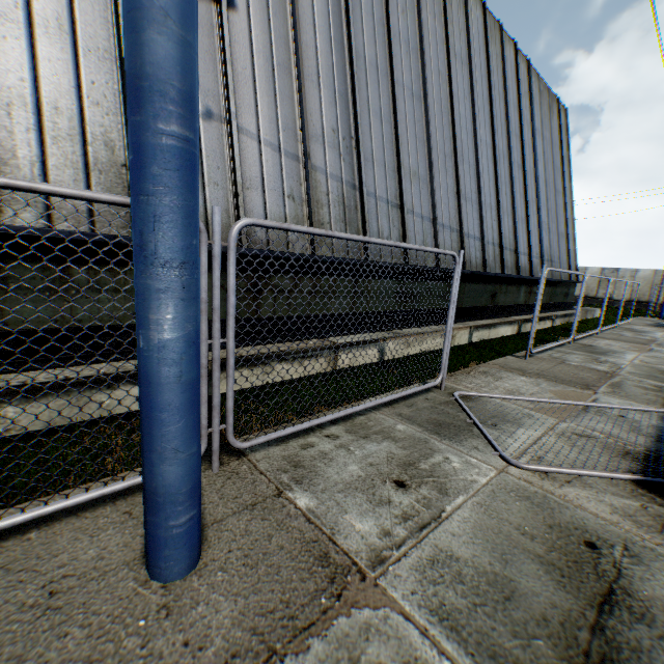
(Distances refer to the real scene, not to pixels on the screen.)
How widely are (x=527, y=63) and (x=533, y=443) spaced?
18.1 m

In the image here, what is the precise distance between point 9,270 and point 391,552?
2.86 m

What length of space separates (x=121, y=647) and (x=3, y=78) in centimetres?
533

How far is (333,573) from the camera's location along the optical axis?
203cm

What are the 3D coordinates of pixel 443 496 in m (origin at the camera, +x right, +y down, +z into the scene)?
(0.94, 1.39, 2.81)

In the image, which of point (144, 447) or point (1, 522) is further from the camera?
point (1, 522)

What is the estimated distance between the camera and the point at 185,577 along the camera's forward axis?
1.94 meters

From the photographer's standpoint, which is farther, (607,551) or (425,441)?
(425,441)

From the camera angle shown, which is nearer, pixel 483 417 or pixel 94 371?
pixel 94 371

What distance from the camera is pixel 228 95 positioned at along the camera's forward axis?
205 inches

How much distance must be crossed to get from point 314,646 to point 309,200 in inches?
239

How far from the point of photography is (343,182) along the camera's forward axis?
691cm

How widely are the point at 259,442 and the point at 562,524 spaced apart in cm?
258

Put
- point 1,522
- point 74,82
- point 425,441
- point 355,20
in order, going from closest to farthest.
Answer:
point 1,522 → point 425,441 → point 74,82 → point 355,20

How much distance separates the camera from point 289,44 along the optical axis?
6.13 m

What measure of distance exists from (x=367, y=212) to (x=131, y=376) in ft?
18.6

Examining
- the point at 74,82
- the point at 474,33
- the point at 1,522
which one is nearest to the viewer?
the point at 1,522

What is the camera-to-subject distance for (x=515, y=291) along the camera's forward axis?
13055 mm

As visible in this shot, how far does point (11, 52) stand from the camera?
3633 mm

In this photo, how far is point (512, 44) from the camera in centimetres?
1356

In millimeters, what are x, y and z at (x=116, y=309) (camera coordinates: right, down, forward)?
(-2812, -291, 4336)

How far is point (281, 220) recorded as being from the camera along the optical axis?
586 cm

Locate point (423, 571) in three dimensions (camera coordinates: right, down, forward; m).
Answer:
(0.58, 1.51, 2.09)
